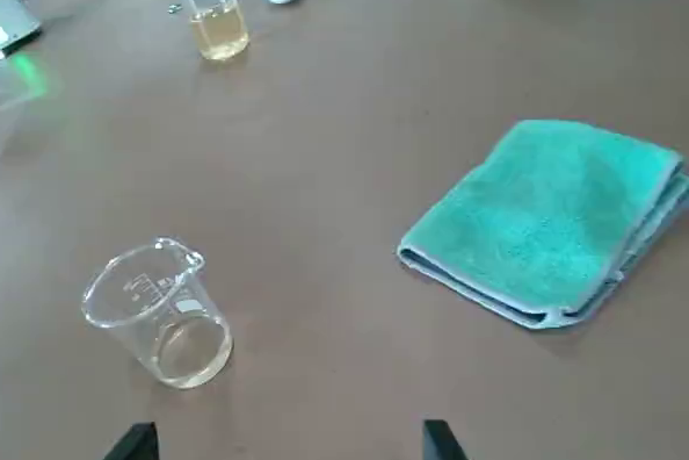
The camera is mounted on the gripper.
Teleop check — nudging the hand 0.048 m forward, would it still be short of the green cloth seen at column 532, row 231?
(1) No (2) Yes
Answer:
2
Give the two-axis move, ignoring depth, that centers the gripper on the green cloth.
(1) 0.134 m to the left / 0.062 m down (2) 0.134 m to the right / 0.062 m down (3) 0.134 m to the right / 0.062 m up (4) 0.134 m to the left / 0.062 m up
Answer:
3
